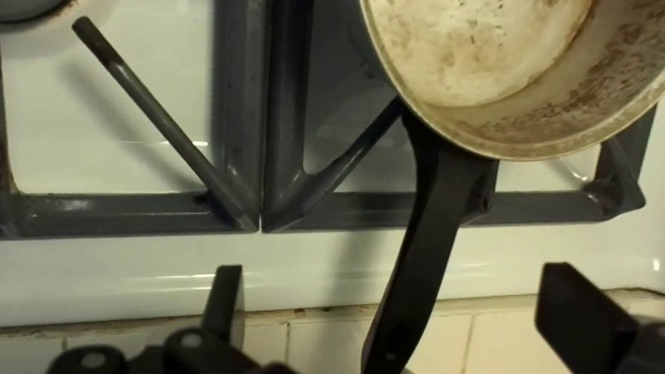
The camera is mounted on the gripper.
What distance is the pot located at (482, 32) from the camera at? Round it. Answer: The camera is 25 cm from the pot located at (482, 32).
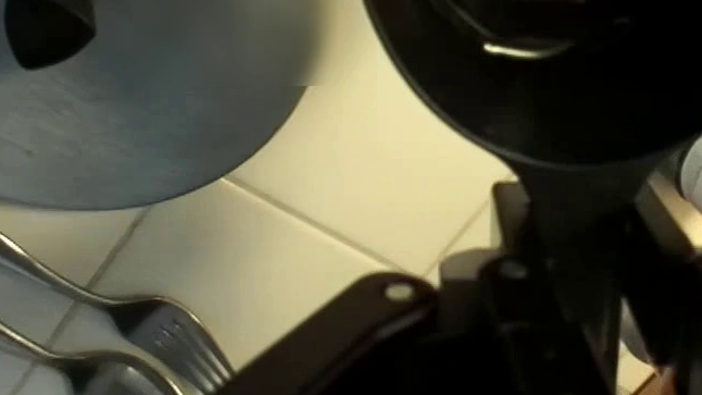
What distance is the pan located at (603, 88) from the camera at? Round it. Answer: The camera is 16 cm from the pan located at (603, 88).
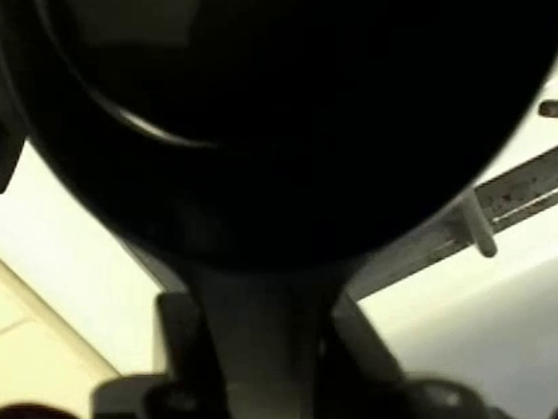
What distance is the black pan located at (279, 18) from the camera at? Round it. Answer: The camera is 17 cm from the black pan located at (279, 18).
